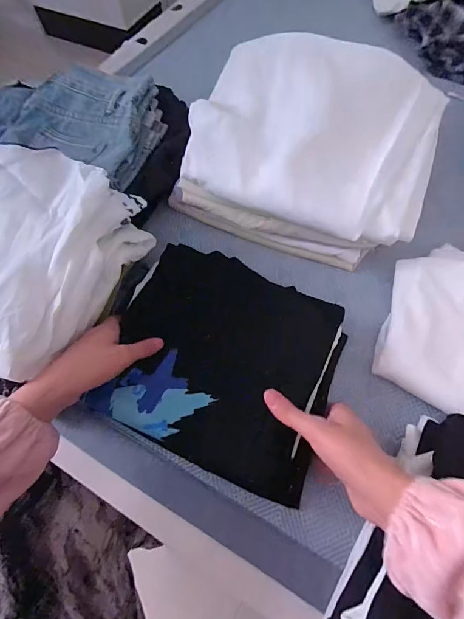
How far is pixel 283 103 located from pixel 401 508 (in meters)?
0.47

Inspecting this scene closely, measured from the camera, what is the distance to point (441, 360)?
1.332ft

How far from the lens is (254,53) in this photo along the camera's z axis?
53.3cm

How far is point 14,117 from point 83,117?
12.6 centimetres

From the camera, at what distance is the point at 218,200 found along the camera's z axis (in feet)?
1.58

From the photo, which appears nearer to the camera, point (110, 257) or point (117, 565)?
point (110, 257)

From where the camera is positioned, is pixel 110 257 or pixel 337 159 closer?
pixel 110 257

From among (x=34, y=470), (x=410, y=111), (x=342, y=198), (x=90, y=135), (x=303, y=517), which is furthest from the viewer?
(x=90, y=135)

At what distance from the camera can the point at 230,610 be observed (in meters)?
0.70

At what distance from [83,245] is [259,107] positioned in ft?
0.99

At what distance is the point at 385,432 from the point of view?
15.93 inches

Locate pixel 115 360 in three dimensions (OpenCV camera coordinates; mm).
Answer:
(-122, 54, 376)

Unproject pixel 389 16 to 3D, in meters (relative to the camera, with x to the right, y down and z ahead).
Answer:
(0.330, -0.613, 0.753)

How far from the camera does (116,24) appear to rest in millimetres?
1740

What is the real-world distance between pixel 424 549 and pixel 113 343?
12.18 inches

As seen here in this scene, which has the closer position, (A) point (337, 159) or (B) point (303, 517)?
(B) point (303, 517)

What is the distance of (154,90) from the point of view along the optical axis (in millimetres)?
543

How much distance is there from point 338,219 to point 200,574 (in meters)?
0.70

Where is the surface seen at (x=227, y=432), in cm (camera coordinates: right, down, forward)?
(-0.5, 13.1, 38.6)

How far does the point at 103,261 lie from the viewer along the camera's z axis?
14.90 inches

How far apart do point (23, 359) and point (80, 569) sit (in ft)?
0.78

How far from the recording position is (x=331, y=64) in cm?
47.4

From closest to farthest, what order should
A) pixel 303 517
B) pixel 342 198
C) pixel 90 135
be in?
1. pixel 303 517
2. pixel 342 198
3. pixel 90 135
